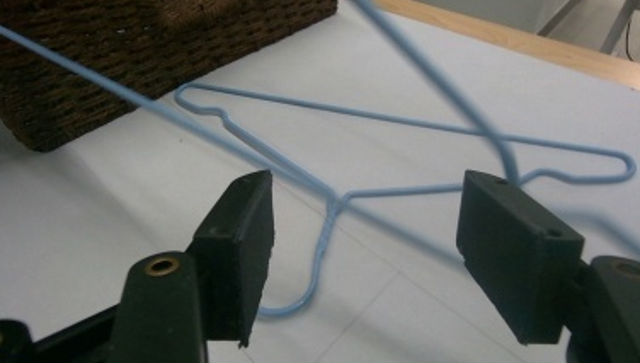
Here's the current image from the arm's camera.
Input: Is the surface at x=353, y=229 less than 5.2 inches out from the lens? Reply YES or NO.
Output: NO
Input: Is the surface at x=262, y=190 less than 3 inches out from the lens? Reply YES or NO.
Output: NO
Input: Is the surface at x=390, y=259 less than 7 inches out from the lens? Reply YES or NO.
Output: NO
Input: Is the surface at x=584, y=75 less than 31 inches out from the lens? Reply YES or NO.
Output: YES
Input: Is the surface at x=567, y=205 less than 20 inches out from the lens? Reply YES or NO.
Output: YES
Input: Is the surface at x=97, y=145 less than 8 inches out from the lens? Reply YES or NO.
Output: NO
